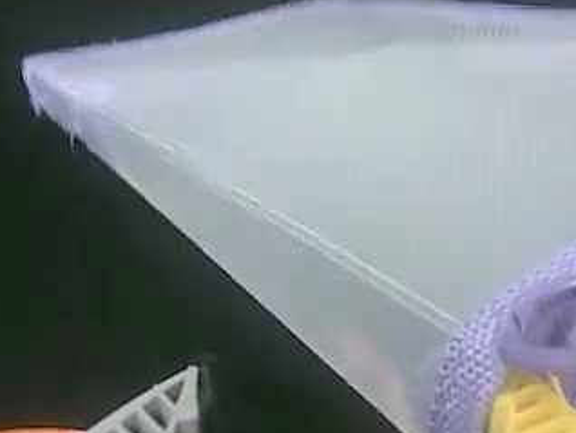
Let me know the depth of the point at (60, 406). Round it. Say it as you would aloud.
Eight inches.
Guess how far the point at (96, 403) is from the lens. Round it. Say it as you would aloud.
Nine inches.
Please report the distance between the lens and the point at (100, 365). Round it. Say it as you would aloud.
Nine inches.
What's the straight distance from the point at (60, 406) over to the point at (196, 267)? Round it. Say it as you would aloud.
Two inches.
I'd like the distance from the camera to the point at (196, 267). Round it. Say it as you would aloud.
Ten inches.
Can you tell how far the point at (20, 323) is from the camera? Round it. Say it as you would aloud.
Nine inches.
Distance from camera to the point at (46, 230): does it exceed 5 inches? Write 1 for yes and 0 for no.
1
